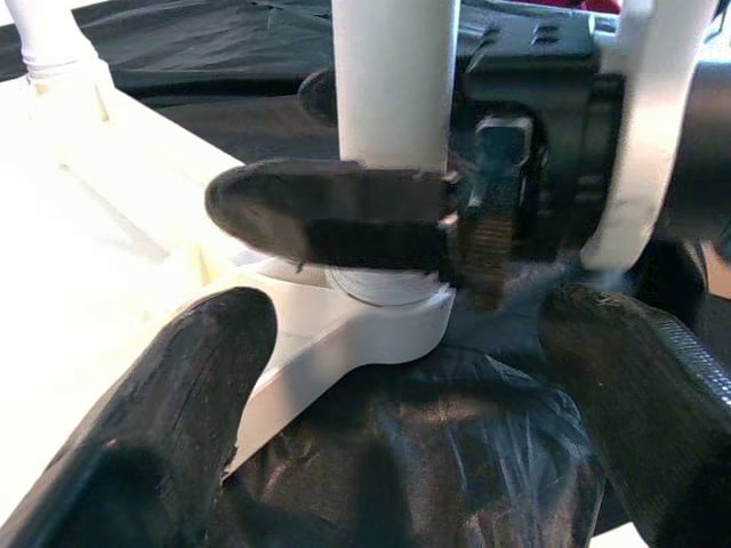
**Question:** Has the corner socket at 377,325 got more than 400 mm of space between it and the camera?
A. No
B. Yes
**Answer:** A

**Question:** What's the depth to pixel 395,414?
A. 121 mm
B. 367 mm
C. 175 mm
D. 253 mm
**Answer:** C

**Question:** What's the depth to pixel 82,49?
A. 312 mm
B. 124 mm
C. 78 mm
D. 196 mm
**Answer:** A

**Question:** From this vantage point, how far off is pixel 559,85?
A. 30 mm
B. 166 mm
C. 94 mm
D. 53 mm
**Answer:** C

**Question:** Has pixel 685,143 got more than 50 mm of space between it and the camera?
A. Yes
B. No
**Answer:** A

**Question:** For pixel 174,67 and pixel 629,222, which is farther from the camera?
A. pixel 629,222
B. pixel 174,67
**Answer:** B

